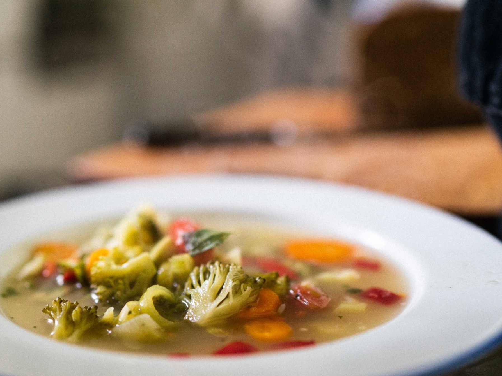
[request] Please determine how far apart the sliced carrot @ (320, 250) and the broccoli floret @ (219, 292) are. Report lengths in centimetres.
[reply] 9.5 cm
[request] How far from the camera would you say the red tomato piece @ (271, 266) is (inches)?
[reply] 14.3 in
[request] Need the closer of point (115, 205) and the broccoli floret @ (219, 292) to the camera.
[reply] The broccoli floret @ (219, 292)
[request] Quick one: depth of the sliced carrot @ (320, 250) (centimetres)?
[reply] 38.7 cm
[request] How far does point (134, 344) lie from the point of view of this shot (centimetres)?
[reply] 29.5 cm
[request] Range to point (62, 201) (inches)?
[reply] 16.6 in
